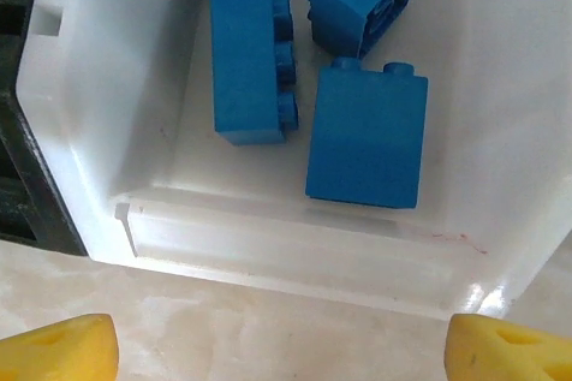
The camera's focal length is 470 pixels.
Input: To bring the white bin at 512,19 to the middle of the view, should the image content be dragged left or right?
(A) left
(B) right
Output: A
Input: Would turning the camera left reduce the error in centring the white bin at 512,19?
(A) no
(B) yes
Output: A
